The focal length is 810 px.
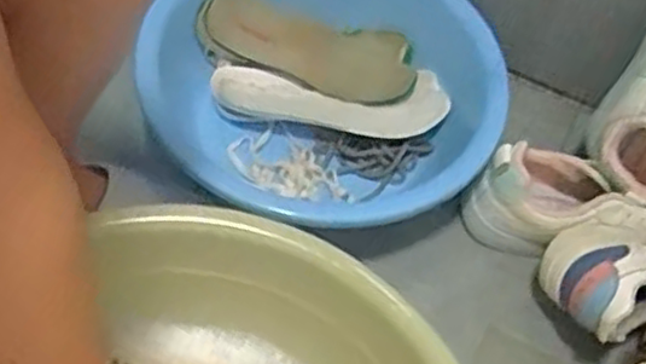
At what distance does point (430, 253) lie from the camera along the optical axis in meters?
0.769

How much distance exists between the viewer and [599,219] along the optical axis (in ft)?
2.335

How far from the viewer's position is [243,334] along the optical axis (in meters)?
0.636

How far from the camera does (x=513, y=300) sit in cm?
74.4

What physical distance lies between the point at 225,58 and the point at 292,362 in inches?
12.75

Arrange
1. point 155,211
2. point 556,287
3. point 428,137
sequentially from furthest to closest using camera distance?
point 428,137 > point 556,287 > point 155,211

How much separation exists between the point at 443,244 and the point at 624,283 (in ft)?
0.566

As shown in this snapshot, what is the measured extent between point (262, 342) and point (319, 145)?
233 mm

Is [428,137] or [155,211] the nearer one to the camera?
[155,211]

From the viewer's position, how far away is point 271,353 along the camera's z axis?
2.067 feet

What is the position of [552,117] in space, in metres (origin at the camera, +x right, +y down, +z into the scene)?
(0.240, -0.068, 0.865)

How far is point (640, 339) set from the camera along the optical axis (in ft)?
2.275

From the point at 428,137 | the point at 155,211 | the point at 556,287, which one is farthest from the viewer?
the point at 428,137

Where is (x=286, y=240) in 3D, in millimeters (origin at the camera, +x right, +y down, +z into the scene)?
(-25, 40, 562)

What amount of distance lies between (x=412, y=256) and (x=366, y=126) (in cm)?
13.2

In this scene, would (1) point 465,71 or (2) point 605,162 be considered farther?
(1) point 465,71

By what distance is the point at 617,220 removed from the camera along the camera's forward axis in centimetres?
71.3

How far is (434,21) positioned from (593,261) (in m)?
0.289

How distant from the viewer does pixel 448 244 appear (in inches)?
30.06

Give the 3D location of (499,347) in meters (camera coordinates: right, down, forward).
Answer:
(0.156, 0.147, 0.735)

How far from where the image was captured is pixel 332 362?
0.614 m

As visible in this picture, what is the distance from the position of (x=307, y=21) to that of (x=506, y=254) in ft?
1.032

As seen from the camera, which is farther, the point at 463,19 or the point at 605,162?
the point at 463,19
